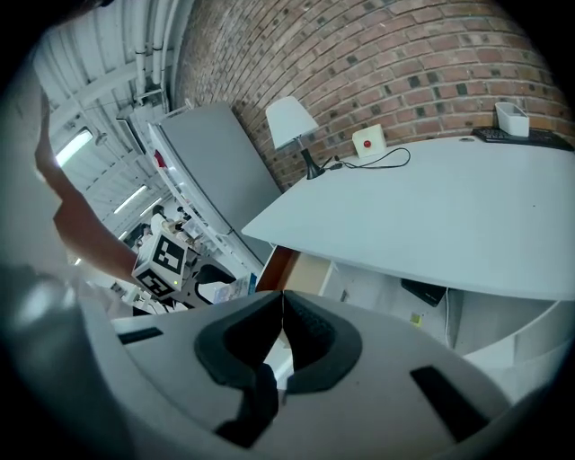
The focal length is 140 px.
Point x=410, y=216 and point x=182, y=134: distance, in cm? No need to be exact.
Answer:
107 cm
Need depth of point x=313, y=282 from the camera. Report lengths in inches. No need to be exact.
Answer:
19 in
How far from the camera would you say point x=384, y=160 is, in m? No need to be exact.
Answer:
0.37 m
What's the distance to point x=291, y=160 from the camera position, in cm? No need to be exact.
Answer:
88 cm
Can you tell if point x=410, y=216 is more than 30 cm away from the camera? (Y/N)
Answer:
N
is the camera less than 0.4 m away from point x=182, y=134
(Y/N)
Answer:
N
